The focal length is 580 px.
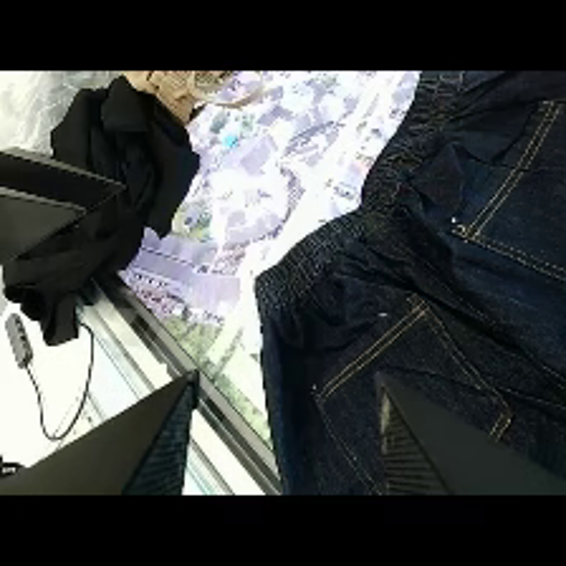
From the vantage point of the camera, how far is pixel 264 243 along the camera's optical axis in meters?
0.605

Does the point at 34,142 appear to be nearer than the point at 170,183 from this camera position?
No

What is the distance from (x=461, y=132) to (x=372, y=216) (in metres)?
0.095

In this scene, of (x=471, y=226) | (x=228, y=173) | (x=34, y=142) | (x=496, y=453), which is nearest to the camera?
(x=496, y=453)

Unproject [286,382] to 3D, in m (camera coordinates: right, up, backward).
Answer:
(0.035, -0.058, -0.492)

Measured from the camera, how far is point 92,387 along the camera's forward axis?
73.6cm

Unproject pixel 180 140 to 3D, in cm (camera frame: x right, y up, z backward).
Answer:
(-8.3, 22.1, -73.3)

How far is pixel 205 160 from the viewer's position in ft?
2.336

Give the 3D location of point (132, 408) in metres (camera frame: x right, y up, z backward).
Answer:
(-0.028, -0.023, -0.144)

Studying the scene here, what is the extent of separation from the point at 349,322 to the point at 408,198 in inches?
4.53

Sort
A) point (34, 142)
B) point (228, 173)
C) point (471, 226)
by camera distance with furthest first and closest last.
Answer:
point (34, 142), point (228, 173), point (471, 226)

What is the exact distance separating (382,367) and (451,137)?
199 millimetres

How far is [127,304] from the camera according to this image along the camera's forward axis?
737mm

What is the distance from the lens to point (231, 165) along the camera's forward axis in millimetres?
677

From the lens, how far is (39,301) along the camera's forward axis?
0.849m

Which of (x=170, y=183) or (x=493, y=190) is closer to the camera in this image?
(x=493, y=190)

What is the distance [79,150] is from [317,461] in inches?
21.96

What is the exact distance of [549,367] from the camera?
37.1 cm

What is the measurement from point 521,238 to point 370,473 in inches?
7.85

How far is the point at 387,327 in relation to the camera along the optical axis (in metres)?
0.454

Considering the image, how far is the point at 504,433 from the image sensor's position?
381mm

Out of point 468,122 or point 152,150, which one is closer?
point 468,122
